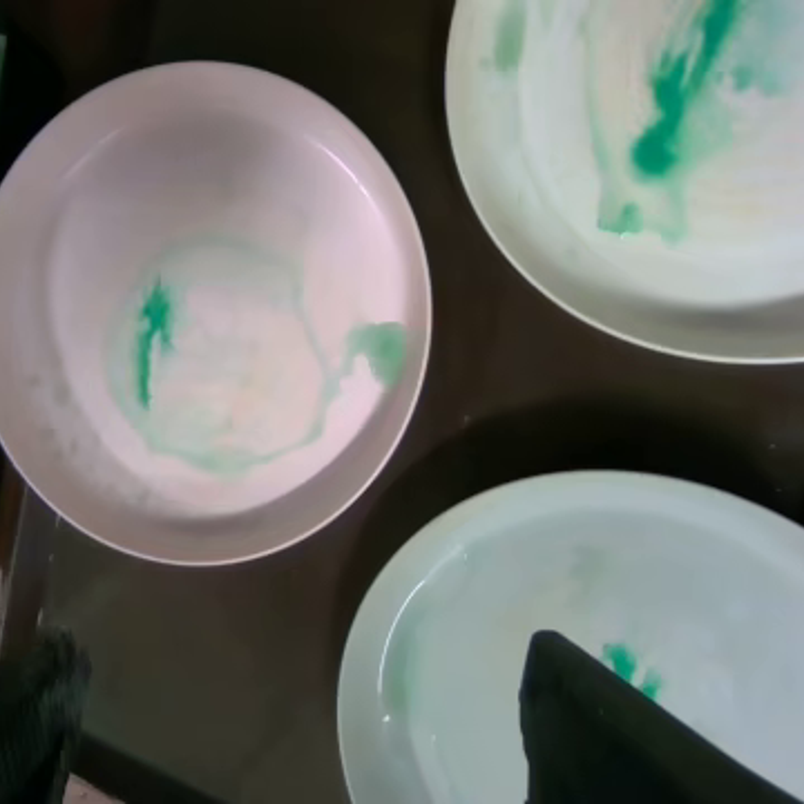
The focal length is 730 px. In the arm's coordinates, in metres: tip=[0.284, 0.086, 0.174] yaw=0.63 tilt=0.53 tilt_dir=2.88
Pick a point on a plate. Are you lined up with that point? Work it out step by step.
Plate: pixel (729, 613)
Where the gripper would land: (472, 486)
Gap right in the picture: about 0.080 m
Gap up in the picture: about -0.034 m
Picture right, in the arm's axes = (cos(yaw), sin(yaw)) = (cos(0.63), sin(0.63)) = (0.808, 0.589)
Picture up, in the arm's axes = (-sin(yaw), cos(yaw)) = (-0.589, 0.808)
Move = gap right * picture right + gap up * picture up = 0.080 * (0.808, 0.589) + (-0.034) * (-0.589, 0.808) = (0.085, 0.020) m
New position = tip + move = (0.284, 0.086) + (0.085, 0.020) = (0.369, 0.106) m
Distance to move = sqrt(0.085^2 + 0.020^2) = 0.087 m
Lined up (within 0.02 m)? 0.087 >= 0.02, so no
